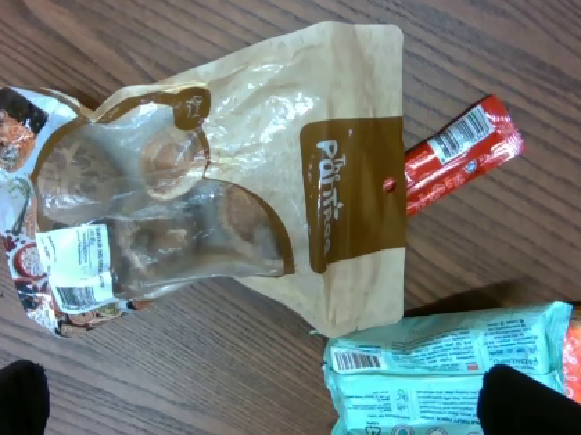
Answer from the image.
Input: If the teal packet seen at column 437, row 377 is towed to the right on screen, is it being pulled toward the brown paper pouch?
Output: no
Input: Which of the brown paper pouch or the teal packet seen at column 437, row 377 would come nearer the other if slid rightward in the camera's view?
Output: the brown paper pouch
